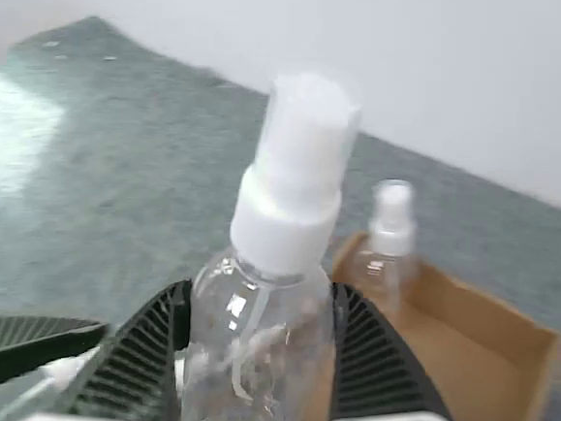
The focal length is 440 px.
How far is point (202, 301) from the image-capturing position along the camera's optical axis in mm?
118

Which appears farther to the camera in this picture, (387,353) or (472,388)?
(472,388)

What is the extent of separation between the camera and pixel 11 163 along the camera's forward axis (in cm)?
53.0

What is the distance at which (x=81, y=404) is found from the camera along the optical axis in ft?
0.262

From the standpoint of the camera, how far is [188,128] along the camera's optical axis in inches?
23.22

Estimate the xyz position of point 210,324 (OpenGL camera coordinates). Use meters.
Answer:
(-0.019, -0.030, -0.117)

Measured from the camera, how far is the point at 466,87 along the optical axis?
0.514 meters

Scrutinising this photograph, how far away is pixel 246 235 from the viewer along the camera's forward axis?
10.4 cm

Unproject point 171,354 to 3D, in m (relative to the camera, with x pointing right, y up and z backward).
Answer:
(-0.025, -0.033, -0.099)

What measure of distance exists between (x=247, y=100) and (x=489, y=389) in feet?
1.537

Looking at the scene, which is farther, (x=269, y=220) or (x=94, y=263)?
(x=94, y=263)

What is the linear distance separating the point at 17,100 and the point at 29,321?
1.811 ft

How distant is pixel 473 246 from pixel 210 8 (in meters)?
0.487

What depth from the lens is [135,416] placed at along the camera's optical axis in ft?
0.265

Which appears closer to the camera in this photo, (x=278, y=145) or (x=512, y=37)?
(x=278, y=145)

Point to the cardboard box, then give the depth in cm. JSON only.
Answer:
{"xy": [451, 335], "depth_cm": 40.0}

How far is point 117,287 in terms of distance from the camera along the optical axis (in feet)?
1.366

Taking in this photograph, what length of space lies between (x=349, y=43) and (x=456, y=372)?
40.0cm

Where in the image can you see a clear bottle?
(256, 361)
